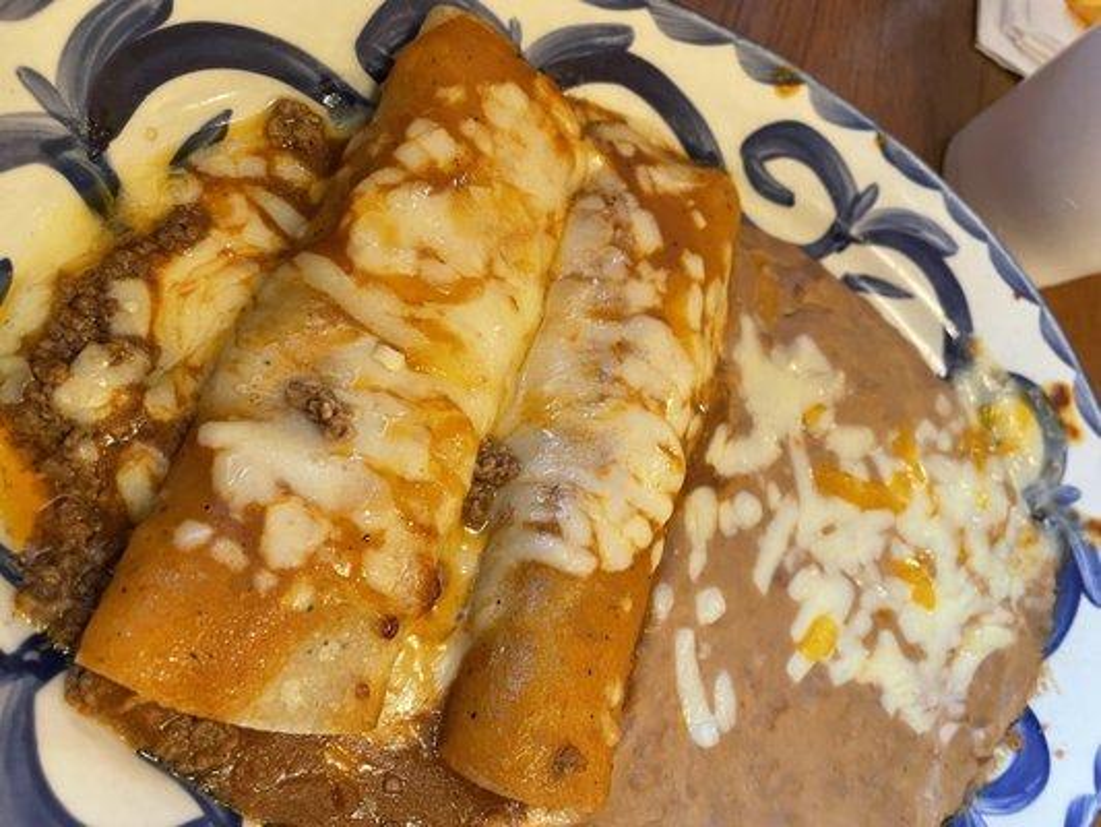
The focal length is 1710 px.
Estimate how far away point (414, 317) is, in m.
0.343
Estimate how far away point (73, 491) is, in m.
0.335
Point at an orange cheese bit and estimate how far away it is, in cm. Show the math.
Pixel: (860, 488)
Edges: (812, 472), (905, 505)
Size in the image = √((905 - 812)² + (505 - 472)²) = 99 px
True size ≈ 2.3 cm
Distance = focal length × true size / size in the image = 1710 × 2.3 / 99 = 39.7 cm
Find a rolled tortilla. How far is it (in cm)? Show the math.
Pixel: (352, 410)
Edges: (203, 714), (519, 63)
Size in the image = √((519 - 203)² + (714 - 63)²) = 724 px
True size ≈ 14.0 cm
Distance = focal length × true size / size in the image = 1710 × 14.0 / 724 = 33.1 cm
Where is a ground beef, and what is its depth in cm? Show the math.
Pixel: (488, 482)
Edges: (469, 528), (502, 445)
Size in the image = √((502 - 469)² + (528 - 445)²) = 89 px
True size ≈ 1.9 cm
Distance = focal length × true size / size in the image = 1710 × 1.9 / 89 = 36.5 cm
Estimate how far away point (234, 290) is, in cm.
35.4
